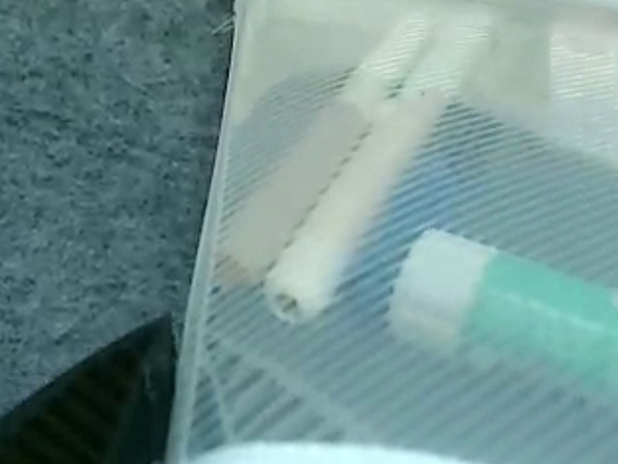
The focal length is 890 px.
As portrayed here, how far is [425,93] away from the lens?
0.785ft

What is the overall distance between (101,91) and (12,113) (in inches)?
1.08

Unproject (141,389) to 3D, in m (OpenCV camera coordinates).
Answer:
(-0.023, 0.022, 0.124)

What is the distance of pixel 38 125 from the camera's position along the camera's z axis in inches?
10.20

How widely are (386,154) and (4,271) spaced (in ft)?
0.40

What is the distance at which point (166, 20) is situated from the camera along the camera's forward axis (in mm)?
260

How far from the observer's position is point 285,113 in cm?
22.8

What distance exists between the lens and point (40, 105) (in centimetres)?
25.9

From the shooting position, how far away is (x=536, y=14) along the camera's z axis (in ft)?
0.87

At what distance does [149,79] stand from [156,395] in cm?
15.2

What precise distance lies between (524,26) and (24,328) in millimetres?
171

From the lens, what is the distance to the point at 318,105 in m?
0.23

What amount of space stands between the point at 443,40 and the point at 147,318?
0.389 ft

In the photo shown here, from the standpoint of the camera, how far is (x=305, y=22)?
249 millimetres

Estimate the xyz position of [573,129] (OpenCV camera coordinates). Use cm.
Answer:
(6.8, -2.7, 24.1)

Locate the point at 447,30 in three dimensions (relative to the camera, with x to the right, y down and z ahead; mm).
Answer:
(38, -56, 255)

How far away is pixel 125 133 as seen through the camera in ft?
0.86

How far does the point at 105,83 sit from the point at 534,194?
0.410ft
